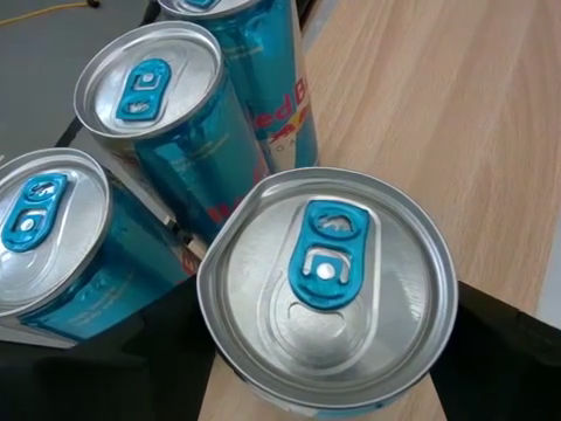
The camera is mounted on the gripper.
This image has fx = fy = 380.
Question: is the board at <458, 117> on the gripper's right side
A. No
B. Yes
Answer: B

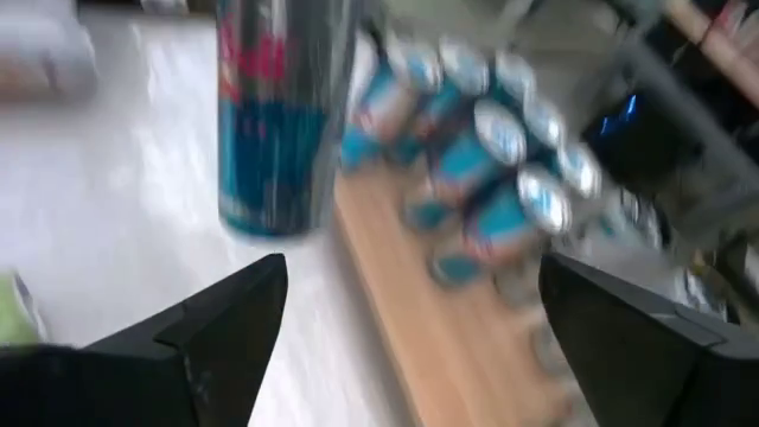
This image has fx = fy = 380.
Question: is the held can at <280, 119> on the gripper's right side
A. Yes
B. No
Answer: B

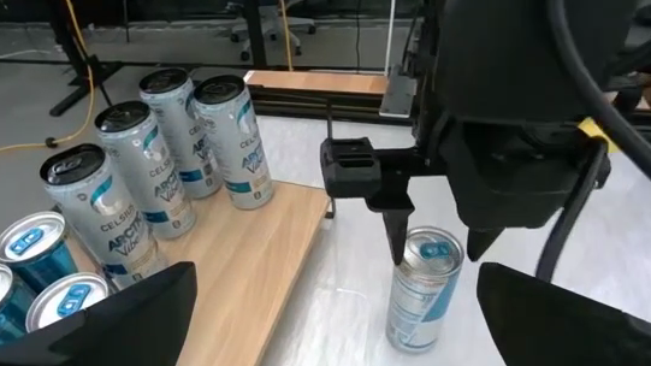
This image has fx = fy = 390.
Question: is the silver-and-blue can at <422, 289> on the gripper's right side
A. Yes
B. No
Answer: A

